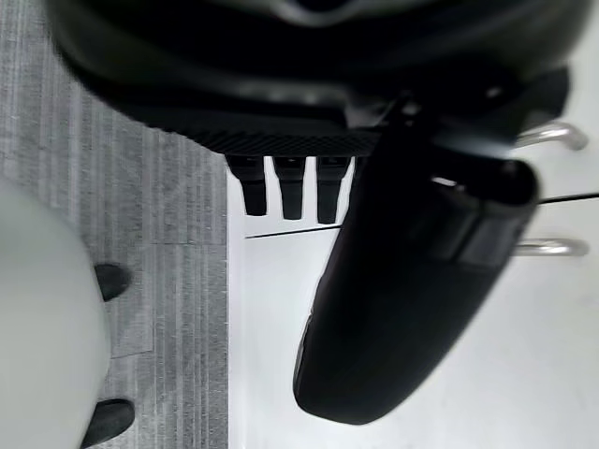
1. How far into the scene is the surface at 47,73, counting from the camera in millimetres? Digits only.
473
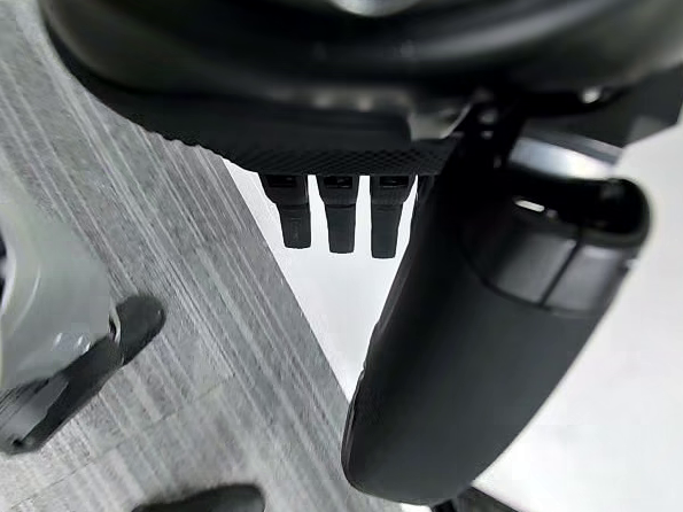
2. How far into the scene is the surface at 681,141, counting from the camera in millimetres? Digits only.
116
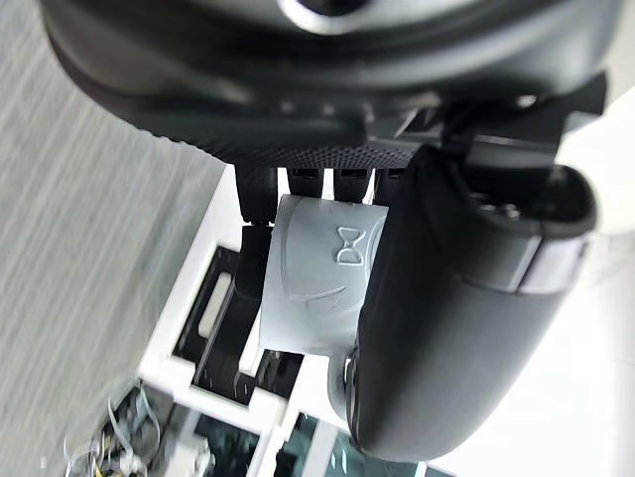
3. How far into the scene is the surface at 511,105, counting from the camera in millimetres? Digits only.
45
